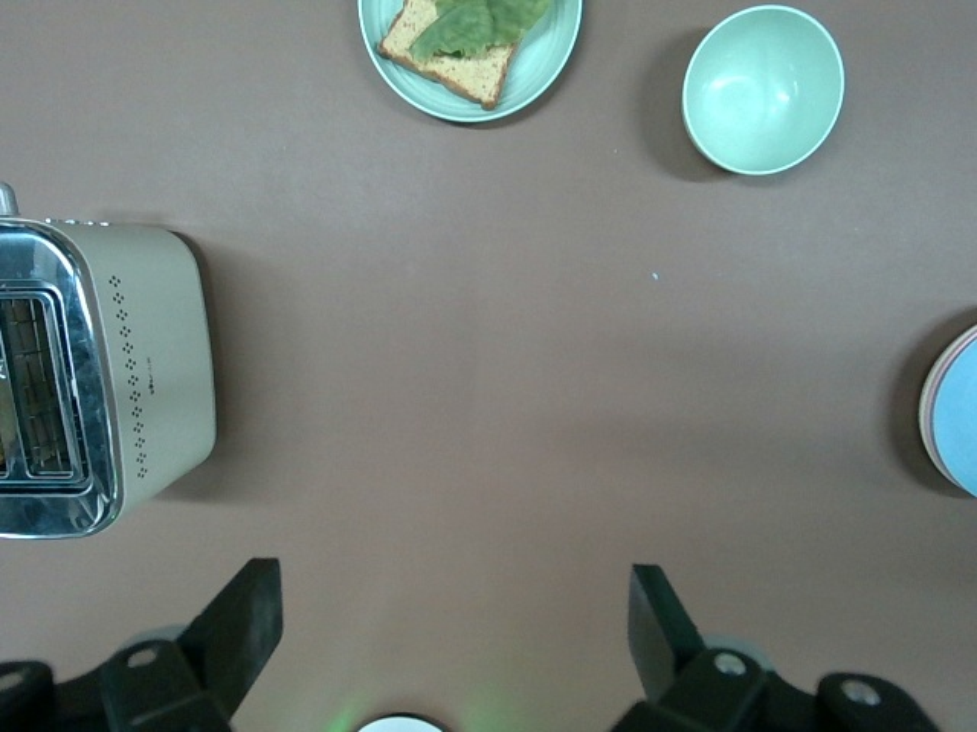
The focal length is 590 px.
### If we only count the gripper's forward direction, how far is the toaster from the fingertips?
28.8 cm

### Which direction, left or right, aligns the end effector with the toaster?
left

